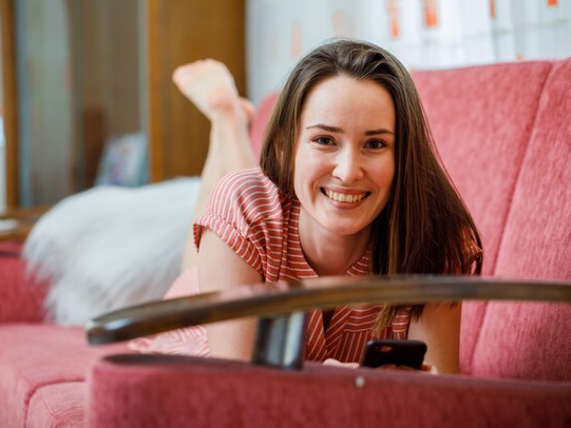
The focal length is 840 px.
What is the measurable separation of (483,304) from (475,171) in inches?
8.9

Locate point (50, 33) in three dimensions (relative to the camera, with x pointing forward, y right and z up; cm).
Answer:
(371, -105, 81)

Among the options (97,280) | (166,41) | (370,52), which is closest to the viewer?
(370,52)

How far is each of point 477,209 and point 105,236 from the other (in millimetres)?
885

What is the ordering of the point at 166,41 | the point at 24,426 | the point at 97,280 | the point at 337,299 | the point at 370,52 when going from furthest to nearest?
1. the point at 166,41
2. the point at 97,280
3. the point at 24,426
4. the point at 370,52
5. the point at 337,299

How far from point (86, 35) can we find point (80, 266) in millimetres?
1814

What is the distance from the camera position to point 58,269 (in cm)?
189

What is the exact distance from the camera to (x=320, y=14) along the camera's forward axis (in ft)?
8.07

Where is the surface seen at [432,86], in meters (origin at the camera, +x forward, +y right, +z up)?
(1.56, 0.27, 0.24)

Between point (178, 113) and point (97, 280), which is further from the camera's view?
point (178, 113)

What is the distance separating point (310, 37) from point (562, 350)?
1576mm

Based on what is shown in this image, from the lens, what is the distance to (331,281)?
80 cm

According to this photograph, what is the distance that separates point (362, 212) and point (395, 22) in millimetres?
1222

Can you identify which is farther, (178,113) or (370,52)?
(178,113)

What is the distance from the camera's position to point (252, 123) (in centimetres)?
205

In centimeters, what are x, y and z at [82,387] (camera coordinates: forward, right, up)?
(128, -31, -27)

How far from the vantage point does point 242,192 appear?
43.0 inches

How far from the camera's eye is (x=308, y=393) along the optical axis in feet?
2.48

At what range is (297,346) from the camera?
0.78 meters

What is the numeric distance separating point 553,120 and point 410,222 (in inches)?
15.9

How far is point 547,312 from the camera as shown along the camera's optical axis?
3.88 ft

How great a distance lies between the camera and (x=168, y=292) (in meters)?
1.58

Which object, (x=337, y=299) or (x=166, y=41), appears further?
(x=166, y=41)
